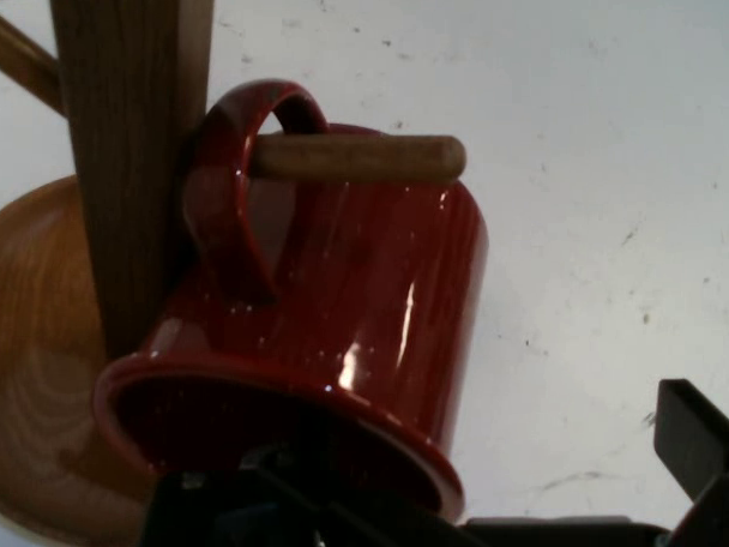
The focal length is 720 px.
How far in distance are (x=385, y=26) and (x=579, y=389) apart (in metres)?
0.221

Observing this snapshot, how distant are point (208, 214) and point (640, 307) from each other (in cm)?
26.4

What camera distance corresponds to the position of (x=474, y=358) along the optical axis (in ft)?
1.052

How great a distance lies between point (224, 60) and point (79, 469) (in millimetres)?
211

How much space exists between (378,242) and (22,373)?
15.7cm

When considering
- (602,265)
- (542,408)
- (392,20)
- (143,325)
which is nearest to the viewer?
(143,325)

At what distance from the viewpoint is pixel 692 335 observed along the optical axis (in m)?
0.355

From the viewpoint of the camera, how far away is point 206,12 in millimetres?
136

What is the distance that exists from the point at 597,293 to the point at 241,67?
0.209m

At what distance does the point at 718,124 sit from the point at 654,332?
0.522 feet

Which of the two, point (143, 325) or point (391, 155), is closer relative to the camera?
point (391, 155)

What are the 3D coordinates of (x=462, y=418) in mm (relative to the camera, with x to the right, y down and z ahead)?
(41, 61, 306)

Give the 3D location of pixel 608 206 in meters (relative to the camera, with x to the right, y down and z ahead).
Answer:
(0.127, -0.035, 0.381)

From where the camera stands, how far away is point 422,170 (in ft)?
0.466

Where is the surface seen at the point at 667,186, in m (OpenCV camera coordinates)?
(0.164, -0.047, 0.398)

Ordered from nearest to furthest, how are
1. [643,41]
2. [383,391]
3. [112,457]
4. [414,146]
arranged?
[414,146]
[383,391]
[112,457]
[643,41]

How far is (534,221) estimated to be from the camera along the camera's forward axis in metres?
0.365

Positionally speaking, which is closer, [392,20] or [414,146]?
[414,146]

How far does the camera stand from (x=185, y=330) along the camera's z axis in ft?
0.544

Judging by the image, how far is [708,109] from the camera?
43.6cm

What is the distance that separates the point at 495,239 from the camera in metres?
0.354

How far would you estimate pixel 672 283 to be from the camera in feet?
1.205
